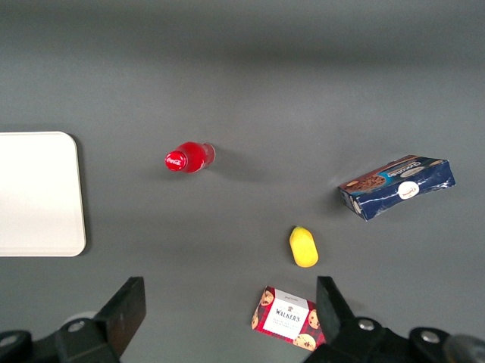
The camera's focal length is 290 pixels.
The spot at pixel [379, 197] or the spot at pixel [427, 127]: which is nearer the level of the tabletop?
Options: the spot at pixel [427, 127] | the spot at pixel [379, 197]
the spot at pixel [427, 127]
